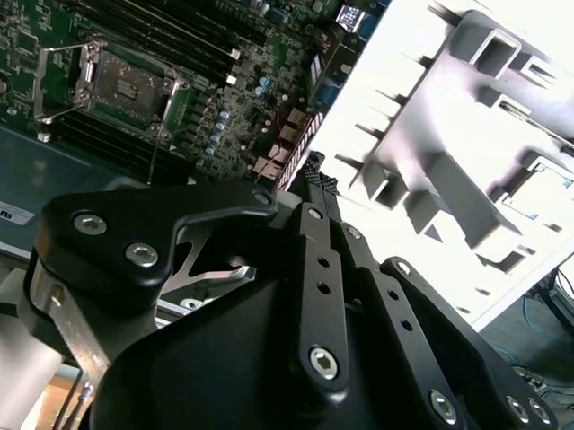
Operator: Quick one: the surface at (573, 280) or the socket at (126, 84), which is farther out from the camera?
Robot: The surface at (573, 280), it's more distant.
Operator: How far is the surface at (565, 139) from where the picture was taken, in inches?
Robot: Looks like 14.1 inches.
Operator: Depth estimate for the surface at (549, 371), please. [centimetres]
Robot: The camera is 186.9 centimetres from the surface at (549, 371).
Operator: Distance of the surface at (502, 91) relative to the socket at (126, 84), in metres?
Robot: My estimate is 0.354 metres.
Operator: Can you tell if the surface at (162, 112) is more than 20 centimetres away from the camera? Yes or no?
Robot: yes
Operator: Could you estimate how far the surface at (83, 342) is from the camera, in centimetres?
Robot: Somewhere near 6.8 centimetres.
